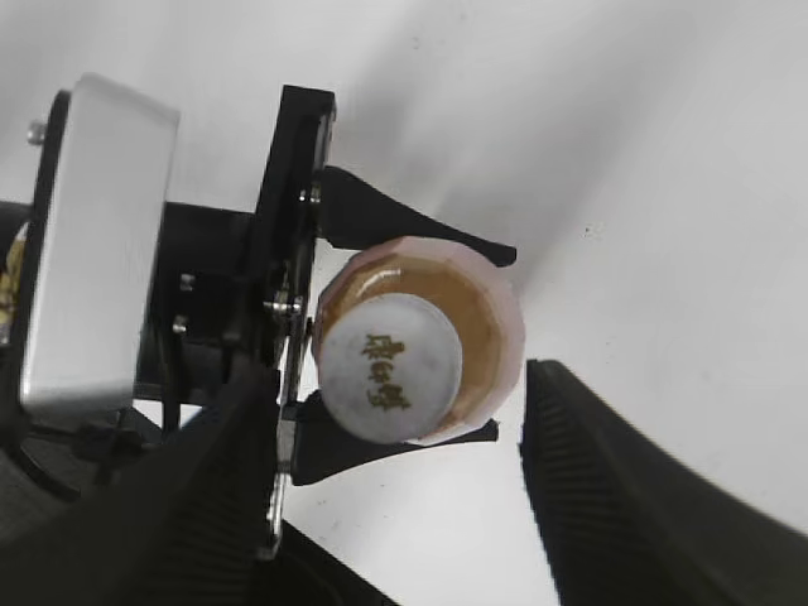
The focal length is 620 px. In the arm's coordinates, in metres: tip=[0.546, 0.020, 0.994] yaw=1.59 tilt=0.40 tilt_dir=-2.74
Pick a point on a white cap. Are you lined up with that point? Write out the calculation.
White cap: at (392, 356)
Spot straight below the gripper: (400, 410)
Error right in the picture ≈ -0.001 m
Error up in the picture ≈ 0.011 m
Picture right, in the arm's axes = (cos(yaw), sin(yaw)) = (cos(1.59), sin(1.59)) = (-0.019, 1.000)
Picture up, in the arm's axes = (-sin(yaw), cos(yaw)) = (-1.000, -0.019)
Move = error right × picture right + error up × picture up = -0.001 × (-0.019, 1.000) + 0.011 × (-1.000, -0.019) = (-0.011, -0.001) m
Target = tip + move = (0.546, 0.020) + (-0.011, -0.001) = (0.535, 0.019) m
Length of the move = √((-0.011)² + (-0.001)²) = 0.011 m
Lined up (within 0.02 m)? 0.011 < 0.02, so yes
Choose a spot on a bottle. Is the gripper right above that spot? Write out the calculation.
Bottle: at (419, 340)
Spot straight below the gripper: (400, 410)
Error right in the picture ≈ 0.004 m
Error up in the picture ≈ 0.014 m
Picture right, in the arm's axes = (cos(yaw), sin(yaw)) = (cos(1.59), sin(1.59)) = (-0.019, 1.000)
Picture up, in the arm's axes = (-sin(yaw), cos(yaw)) = (-1.000, -0.019)
Move = error right × picture right + error up × picture up = 0.004 × (-0.019, 1.000) + 0.014 × (-1.000, -0.019) = (-0.014, 0.004) m
Target = tip + move = (0.546, 0.020) + (-0.014, 0.004) = (0.532, 0.024) m
Length of the move = √((-0.014)² + 0.004²) = 0.015 m
Lined up (within 0.02 m)? 0.015 < 0.02, so yes
